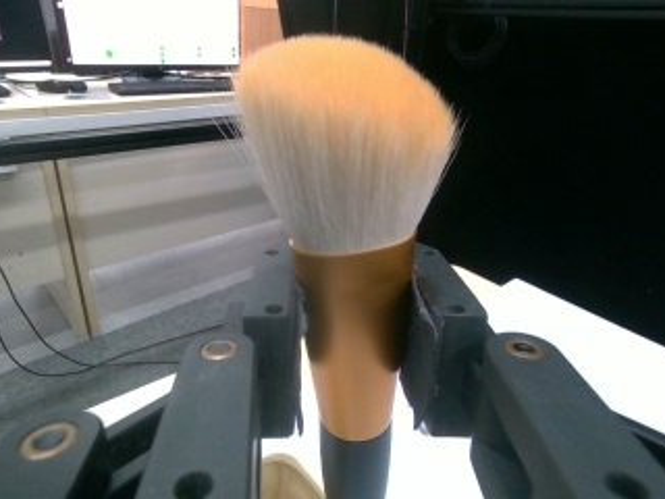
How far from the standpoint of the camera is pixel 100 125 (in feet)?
3.00

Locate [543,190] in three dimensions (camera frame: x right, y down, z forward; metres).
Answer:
(0.493, -0.139, 1.089)

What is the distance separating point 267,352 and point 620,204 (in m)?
1.08

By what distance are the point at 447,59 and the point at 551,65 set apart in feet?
0.99

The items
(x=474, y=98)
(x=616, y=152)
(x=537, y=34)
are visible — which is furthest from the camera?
(x=474, y=98)

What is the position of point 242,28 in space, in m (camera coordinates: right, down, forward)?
(-0.336, -0.818, 1.643)

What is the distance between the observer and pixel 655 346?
49.4cm

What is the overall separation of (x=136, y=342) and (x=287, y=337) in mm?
1520

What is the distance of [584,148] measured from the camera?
1.00 m

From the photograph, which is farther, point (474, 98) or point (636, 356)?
point (474, 98)

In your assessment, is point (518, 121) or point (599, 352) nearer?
point (599, 352)

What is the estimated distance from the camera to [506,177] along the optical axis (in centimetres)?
116.3

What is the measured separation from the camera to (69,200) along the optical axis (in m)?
1.21

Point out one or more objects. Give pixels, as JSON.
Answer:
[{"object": "brush", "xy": [352, 258]}]

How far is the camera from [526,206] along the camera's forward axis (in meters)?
1.13

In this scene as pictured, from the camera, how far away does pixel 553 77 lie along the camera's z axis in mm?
1015

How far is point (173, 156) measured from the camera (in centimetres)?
138.1

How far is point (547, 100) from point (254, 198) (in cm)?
101.8
